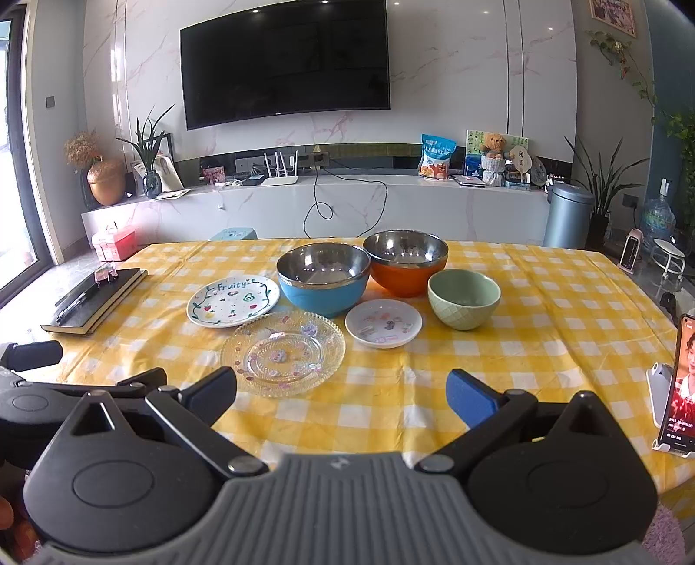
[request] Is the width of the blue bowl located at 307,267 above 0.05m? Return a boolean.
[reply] True
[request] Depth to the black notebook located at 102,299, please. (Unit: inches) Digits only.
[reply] 17.4
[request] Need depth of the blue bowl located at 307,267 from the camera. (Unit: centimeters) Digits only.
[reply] 44.5
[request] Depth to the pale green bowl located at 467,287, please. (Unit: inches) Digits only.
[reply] 16.1
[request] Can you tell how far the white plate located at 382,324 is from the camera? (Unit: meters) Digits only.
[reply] 0.395
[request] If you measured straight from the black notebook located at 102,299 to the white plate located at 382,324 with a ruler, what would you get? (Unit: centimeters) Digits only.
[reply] 45.8
